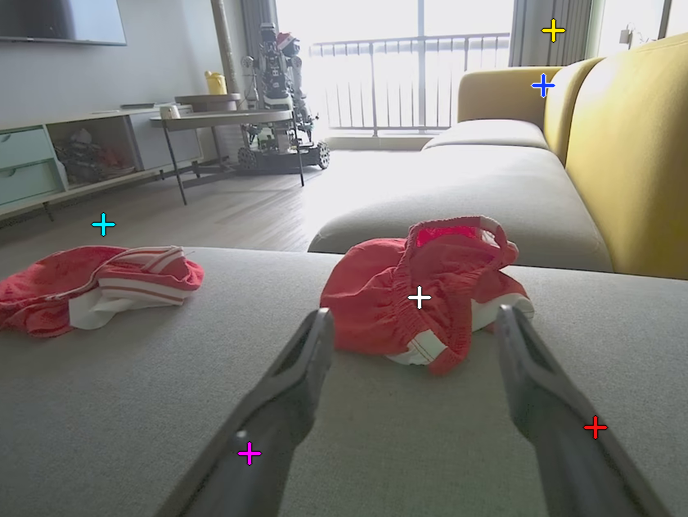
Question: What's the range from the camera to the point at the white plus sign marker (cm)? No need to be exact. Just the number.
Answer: 33

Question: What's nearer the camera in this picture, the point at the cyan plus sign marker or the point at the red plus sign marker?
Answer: point at the red plus sign marker

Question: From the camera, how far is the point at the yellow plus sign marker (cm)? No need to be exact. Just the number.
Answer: 317

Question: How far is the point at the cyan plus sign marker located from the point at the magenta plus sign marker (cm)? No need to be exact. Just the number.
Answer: 251

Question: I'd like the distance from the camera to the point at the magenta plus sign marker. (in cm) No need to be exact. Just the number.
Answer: 7

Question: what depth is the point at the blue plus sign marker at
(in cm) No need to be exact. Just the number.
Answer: 249

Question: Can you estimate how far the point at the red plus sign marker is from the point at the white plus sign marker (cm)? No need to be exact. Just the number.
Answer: 27

